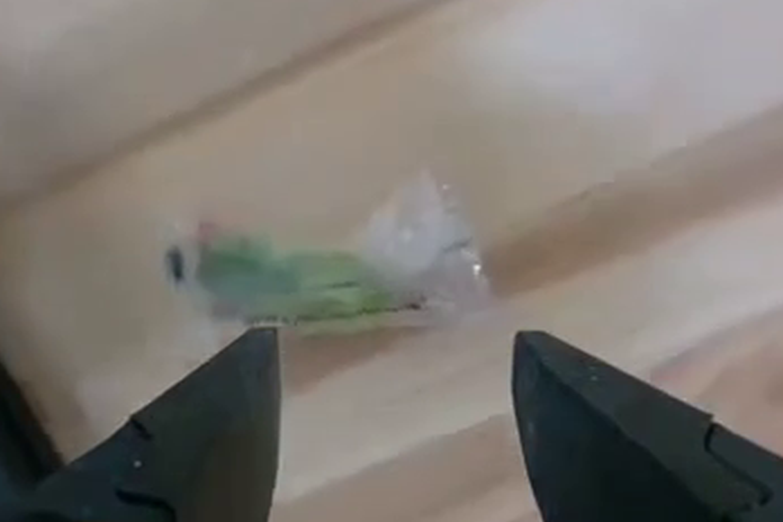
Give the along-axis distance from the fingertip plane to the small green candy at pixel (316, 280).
6.6 cm
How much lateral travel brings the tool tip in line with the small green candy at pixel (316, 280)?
left by 1.4 cm
